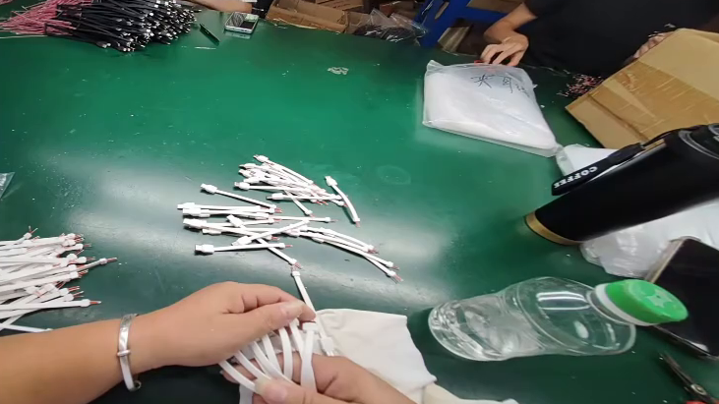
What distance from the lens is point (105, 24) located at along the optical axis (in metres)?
0.498

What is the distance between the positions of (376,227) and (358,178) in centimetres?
10.7

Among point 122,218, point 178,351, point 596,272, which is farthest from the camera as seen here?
point 596,272

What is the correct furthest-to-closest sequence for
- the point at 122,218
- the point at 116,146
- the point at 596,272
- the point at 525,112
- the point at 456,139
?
the point at 525,112 > the point at 456,139 > the point at 596,272 > the point at 116,146 > the point at 122,218

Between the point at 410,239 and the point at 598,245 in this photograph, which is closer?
the point at 410,239

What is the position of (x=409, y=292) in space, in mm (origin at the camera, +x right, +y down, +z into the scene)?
(46, 125, 377)

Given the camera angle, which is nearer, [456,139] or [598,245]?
[598,245]

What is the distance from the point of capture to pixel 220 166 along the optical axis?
0.395 metres

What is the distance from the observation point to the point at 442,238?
0.471m

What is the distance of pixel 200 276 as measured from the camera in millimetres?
277

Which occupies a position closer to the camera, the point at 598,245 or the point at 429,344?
the point at 429,344

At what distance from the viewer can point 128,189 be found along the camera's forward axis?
30.3 centimetres

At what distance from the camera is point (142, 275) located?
0.249 m

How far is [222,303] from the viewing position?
19.7 cm

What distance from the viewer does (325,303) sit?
0.321 meters

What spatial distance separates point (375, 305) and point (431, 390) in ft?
0.296

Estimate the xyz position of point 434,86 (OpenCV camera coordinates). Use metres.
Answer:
(0.145, -0.334, 0.796)

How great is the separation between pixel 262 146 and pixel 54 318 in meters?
0.383

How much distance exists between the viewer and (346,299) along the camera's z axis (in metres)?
0.335

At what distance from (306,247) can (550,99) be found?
909mm

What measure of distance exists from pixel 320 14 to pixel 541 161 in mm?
1821

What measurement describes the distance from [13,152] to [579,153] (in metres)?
0.883

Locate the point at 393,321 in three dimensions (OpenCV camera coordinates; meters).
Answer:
(0.028, 0.150, 0.337)
